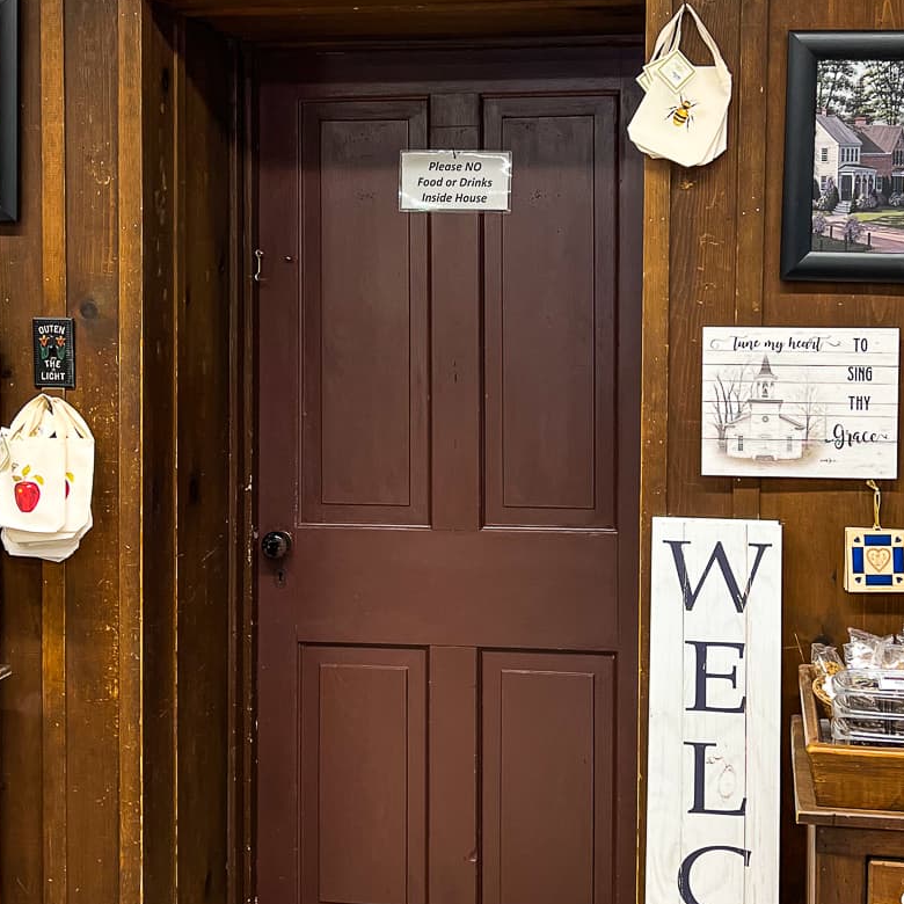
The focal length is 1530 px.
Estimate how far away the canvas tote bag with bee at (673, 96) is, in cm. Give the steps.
Opposite edges: (686, 4), (656, 160)
Actual size ≈ 27.9 cm
Size in pixels = sqrt((686 - 656)^2 + (160 - 4)^2) = 159 px
Distance = focal length * actual size / size in pixels = 1530 * 27.9 / 159 = 268.5 cm
